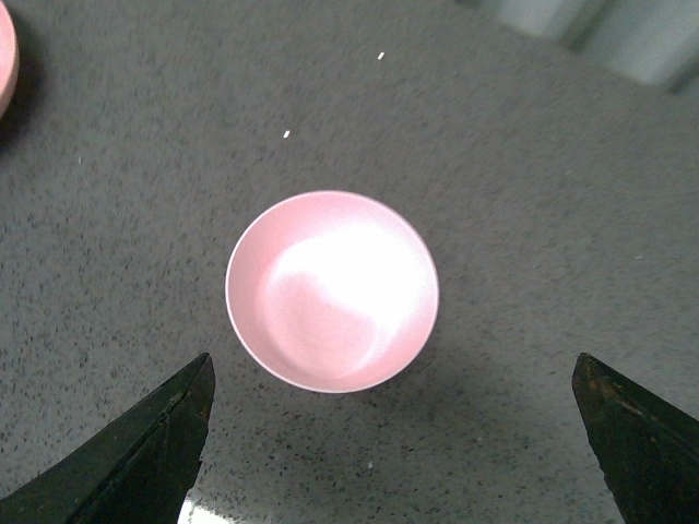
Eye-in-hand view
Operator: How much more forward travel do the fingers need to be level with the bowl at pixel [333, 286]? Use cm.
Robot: 17.1 centimetres.
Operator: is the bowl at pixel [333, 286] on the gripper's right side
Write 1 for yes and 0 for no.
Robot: 0
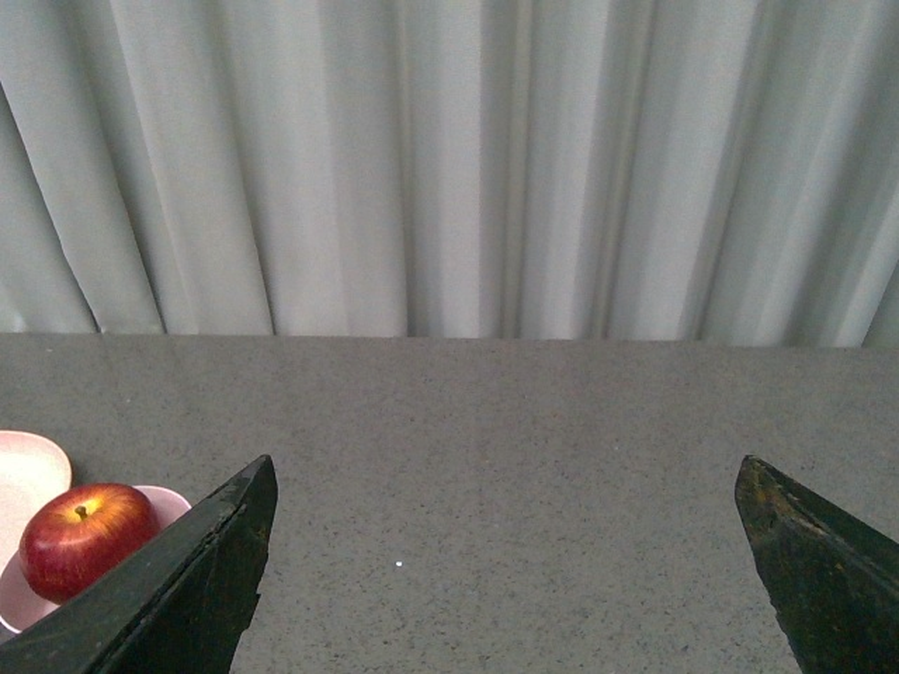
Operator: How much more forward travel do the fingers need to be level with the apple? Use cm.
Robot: 16.9 centimetres.
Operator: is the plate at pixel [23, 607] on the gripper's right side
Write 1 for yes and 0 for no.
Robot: 0
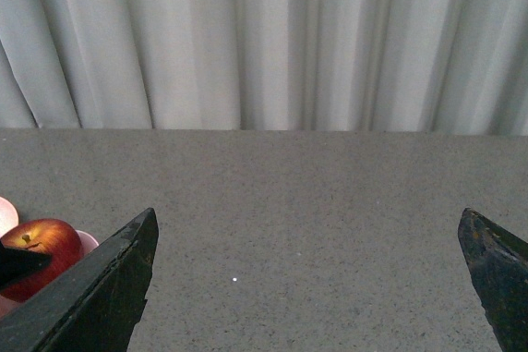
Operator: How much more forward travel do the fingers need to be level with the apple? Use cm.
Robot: 18.5 centimetres.
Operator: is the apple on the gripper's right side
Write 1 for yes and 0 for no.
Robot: 0
